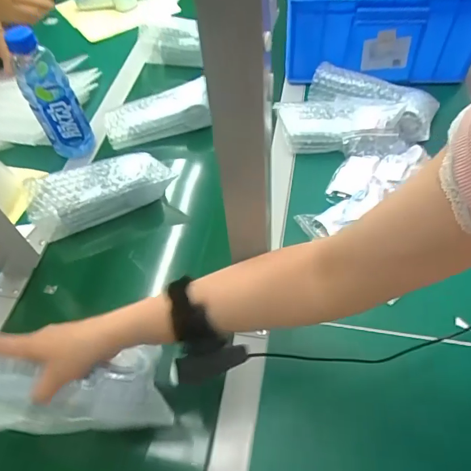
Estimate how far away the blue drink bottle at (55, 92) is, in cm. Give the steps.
Edge pixels: (13, 25), (80, 158)
Physical size ≈ 23.7 cm
Apparent size = √((80 − 13)² + (158 − 25)²) = 149 px
Focal length ≈ 410 px
Depth = focal length × physical size / apparent size = 410 × 23.7 / 149 = 65.2 cm
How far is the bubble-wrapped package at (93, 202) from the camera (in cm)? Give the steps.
Edge pixels: (28, 217), (171, 168)
Physical size ≈ 22.6 cm
Apparent size = √((171 − 28)² + (217 − 168)²) = 151 px
Depth = focal length × physical size / apparent size = 410 × 22.6 / 151 = 61.4 cm
